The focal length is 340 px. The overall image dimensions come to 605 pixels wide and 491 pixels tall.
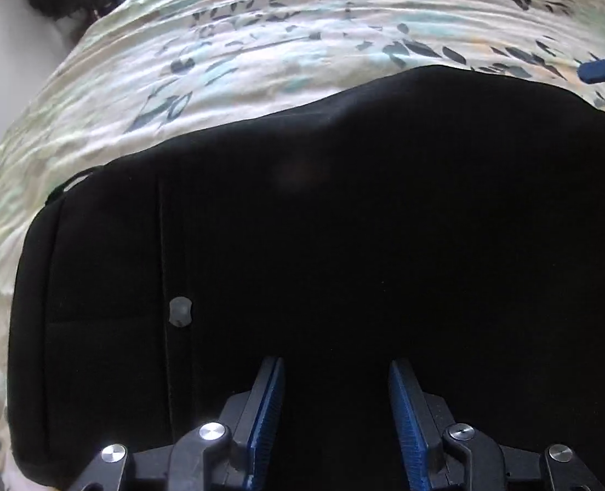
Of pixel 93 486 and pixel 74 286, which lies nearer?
pixel 93 486

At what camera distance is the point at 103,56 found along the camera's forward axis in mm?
406

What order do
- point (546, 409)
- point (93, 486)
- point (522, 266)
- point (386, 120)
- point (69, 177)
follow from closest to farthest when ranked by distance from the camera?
point (93, 486)
point (546, 409)
point (522, 266)
point (386, 120)
point (69, 177)

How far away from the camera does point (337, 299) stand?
116mm

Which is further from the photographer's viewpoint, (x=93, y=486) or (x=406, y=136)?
(x=406, y=136)

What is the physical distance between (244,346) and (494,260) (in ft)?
0.326

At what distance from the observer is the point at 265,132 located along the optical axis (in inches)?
5.31

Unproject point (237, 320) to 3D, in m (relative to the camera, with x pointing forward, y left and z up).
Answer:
(0.114, 0.023, -0.025)

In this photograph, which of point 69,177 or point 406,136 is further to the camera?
point 69,177

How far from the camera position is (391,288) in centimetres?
11.6

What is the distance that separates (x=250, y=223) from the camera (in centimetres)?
12.2

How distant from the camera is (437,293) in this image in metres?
0.114

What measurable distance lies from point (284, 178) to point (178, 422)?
0.322 feet

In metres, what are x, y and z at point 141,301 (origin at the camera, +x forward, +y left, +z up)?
(0.116, 0.061, -0.019)

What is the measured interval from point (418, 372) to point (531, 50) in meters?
0.337

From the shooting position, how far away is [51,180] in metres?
0.260

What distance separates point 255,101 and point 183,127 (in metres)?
0.057

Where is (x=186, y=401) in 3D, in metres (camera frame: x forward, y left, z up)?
(0.106, 0.042, -0.054)

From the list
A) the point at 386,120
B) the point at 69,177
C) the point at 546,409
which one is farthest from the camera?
the point at 69,177

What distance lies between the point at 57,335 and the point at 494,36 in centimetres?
41.1

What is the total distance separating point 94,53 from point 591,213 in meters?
0.666

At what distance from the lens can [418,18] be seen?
0.920ft

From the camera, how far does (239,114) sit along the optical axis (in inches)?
8.87
